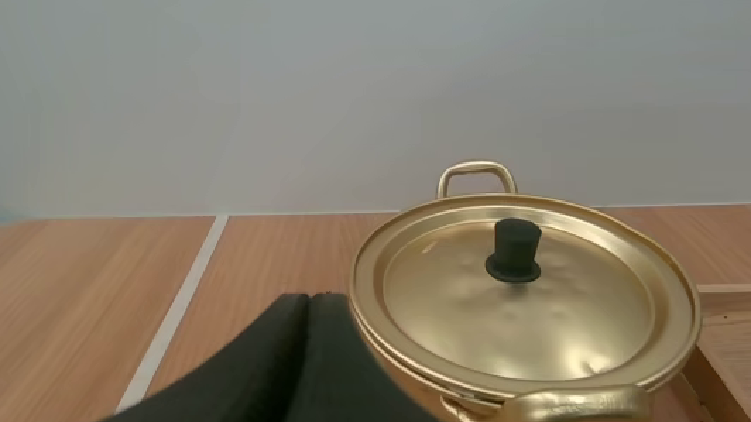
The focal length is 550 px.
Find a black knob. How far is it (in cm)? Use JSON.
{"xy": [513, 264], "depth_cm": 27.1}
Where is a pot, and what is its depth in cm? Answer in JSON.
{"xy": [532, 321], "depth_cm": 24.8}
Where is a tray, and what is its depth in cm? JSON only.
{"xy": [748, 371], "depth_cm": 30.0}
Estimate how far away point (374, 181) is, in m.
0.49
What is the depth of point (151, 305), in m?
0.39
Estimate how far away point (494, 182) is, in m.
0.49
